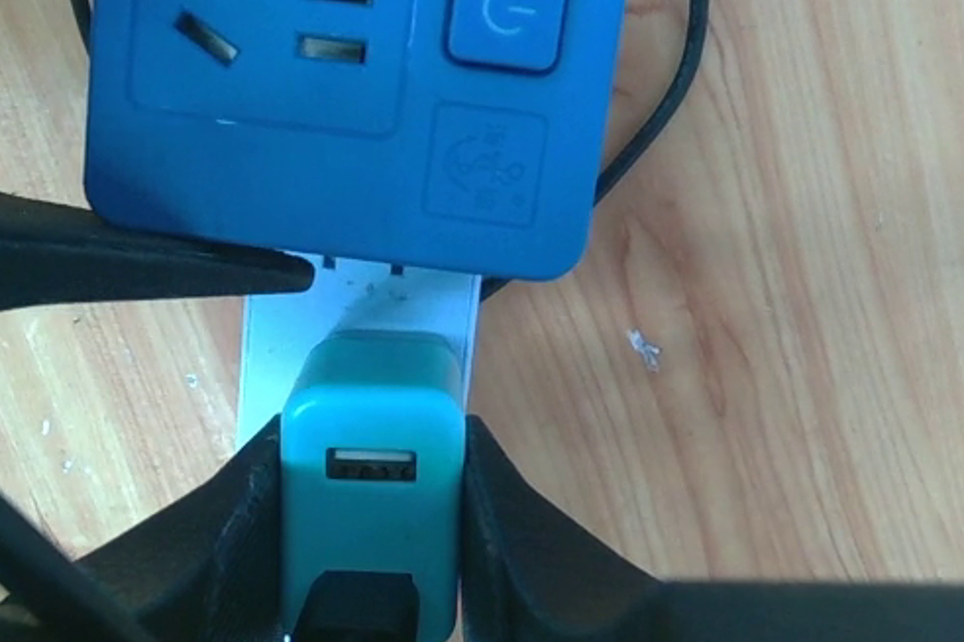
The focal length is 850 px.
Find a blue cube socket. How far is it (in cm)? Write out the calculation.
Pixel: (360, 6)
Edge pixels: (92, 37), (613, 68)
Apparent span = sqrt((613 - 92)^2 + (68 - 37)^2) = 522 px
Actual span: about 5.9 cm
Depth = focal length * actual span / apparent span = 850 * 5.9 / 522 = 9.6 cm
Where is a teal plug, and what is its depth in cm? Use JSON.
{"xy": [375, 409], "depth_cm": 11.5}
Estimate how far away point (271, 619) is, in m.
0.112
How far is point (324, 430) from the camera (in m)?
0.116
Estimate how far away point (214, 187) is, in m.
0.098
